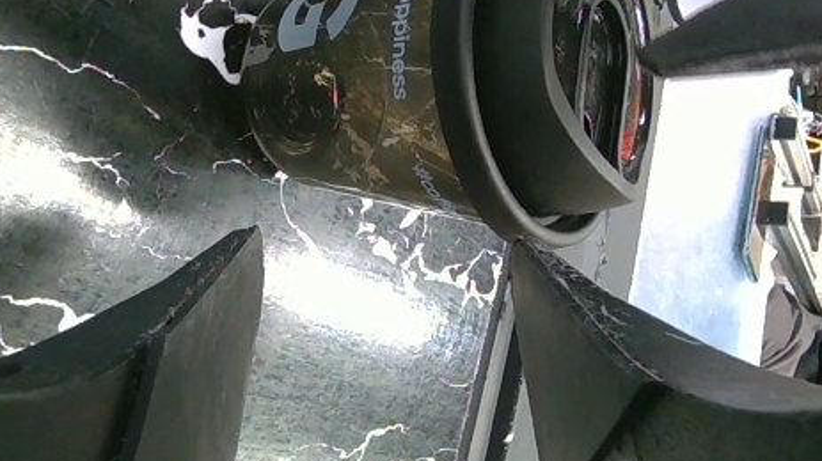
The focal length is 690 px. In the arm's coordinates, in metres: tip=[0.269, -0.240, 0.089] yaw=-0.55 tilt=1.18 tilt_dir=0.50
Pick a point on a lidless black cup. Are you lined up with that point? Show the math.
Lidless black cup: at (375, 98)
Spot straight below the gripper: (182, 242)
Offset right in the image ~ 0.004 m
Offset up in the image ~ 0.035 m
Image right, in the arm's axes = (cos(yaw), sin(yaw)) = (cos(-0.55), sin(-0.55)) = (0.853, -0.523)
Image up, in the arm's axes = (-sin(yaw), cos(yaw)) = (0.523, 0.853)
Move = offset right * image right + offset up * image up = 0.004 * (0.853, -0.523) + 0.035 * (0.523, 0.853) = (0.022, 0.028) m
New position = tip + move = (0.269, -0.240) + (0.022, 0.028) = (0.291, -0.212) m
Length of the move = sqrt(0.022**2 + 0.028**2) = 0.036 m
Lined up (within 0.02 m)? 0.036 >= 0.02, so no
